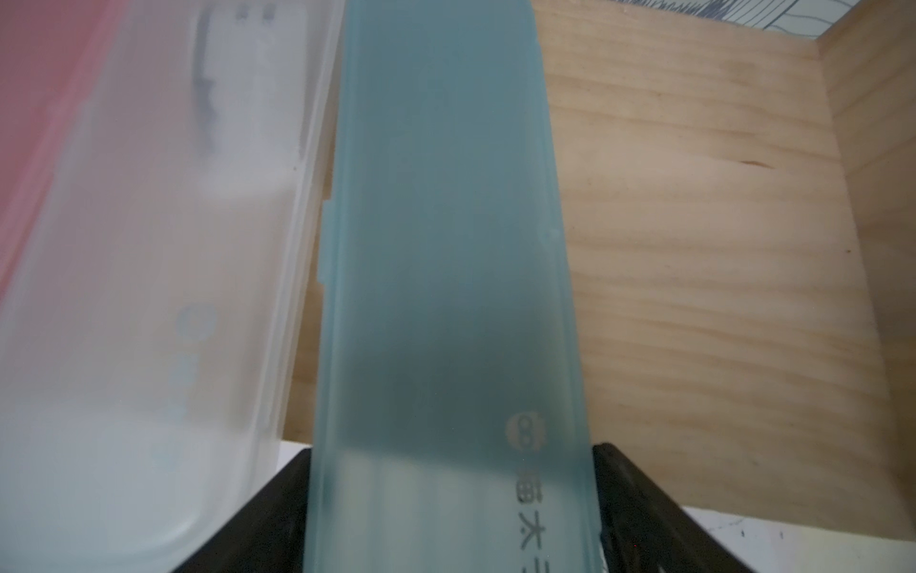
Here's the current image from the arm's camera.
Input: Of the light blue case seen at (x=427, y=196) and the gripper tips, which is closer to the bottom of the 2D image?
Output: The gripper tips are closer to the bottom edge than the light blue case seen at (x=427, y=196).
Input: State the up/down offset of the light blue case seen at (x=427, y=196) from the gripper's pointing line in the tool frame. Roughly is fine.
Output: Move 6 cm up.
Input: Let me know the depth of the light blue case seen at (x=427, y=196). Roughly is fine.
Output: The light blue case seen at (x=427, y=196) sits about 10 cm away.
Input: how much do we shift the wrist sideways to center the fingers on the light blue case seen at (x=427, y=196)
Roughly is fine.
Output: 1 cm to the left, approximately.
